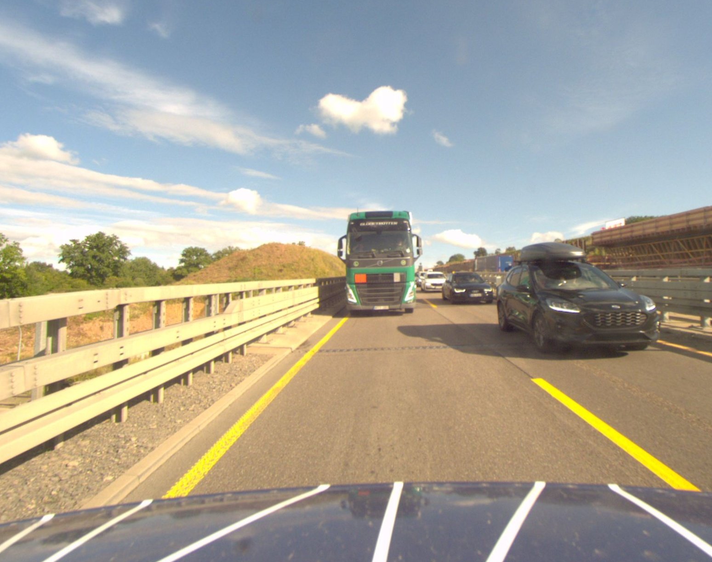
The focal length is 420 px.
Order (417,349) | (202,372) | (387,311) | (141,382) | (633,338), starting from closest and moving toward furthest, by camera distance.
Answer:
(141,382) → (202,372) → (633,338) → (417,349) → (387,311)

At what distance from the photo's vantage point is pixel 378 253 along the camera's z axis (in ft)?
52.4

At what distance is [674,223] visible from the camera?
1193 inches

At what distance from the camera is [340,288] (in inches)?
870

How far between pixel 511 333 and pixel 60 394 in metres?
9.07

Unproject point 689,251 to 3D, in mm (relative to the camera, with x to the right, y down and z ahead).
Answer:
(27504, -2426, 31584)

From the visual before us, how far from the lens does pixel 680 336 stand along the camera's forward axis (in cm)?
821

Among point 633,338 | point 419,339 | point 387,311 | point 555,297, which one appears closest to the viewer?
point 633,338

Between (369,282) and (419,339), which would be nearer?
(419,339)

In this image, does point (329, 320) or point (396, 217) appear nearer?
point (329, 320)

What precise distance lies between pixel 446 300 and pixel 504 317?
502 inches

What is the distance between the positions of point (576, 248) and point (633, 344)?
157ft

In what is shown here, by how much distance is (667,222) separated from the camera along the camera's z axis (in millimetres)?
31357

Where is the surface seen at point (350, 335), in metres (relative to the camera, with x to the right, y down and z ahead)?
(-0.07, 1.43, 11.15)

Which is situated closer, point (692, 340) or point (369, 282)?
point (692, 340)

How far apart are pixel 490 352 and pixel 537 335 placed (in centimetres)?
110

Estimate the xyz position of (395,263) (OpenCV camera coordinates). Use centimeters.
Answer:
(143, -58, 1410)

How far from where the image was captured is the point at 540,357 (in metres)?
7.13

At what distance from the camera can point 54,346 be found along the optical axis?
12.2 feet

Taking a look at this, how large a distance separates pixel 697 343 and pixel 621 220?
36.7 metres

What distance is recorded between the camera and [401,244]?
15408 millimetres

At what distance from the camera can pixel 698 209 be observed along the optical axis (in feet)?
91.8

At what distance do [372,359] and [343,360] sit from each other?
537mm
